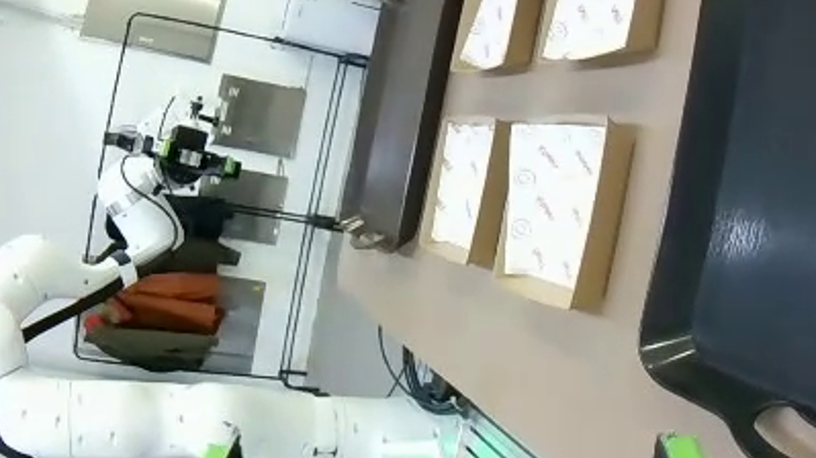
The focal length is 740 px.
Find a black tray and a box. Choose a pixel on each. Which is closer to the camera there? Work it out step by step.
Black tray: at (405, 48), depth ~ 103.6 cm
Box: at (569, 166), depth ~ 58.2 cm
Compare the depths: 58.2 < 103.6
Closer to the camera: box
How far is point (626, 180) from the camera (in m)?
0.535
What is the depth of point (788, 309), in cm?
37.5
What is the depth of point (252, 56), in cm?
395.5
